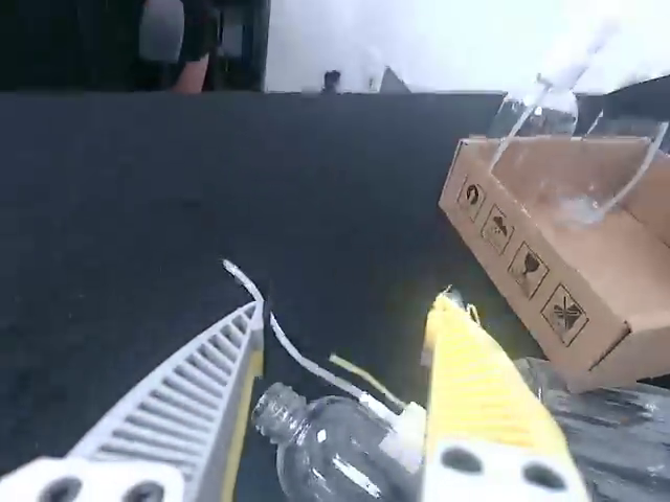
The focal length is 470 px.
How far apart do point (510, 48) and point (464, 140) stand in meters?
0.84

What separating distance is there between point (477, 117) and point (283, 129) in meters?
0.20

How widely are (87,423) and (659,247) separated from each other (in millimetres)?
381

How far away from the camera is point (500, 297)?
0.953 feet

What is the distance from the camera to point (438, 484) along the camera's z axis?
72 millimetres

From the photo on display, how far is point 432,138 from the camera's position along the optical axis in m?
0.43

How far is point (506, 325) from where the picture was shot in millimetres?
273

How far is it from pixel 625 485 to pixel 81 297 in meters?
0.26

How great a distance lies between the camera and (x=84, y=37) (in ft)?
2.04

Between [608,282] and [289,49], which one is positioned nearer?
[608,282]

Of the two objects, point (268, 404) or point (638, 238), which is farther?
point (638, 238)

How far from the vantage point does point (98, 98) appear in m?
0.40

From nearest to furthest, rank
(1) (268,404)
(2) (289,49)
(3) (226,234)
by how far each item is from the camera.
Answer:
(1) (268,404), (3) (226,234), (2) (289,49)

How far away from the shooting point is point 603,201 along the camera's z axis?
364mm

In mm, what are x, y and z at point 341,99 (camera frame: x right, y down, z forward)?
(19, -139, 459)

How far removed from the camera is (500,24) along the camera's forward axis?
3.358 feet

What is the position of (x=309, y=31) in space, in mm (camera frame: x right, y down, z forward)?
(-49, -796, 1789)
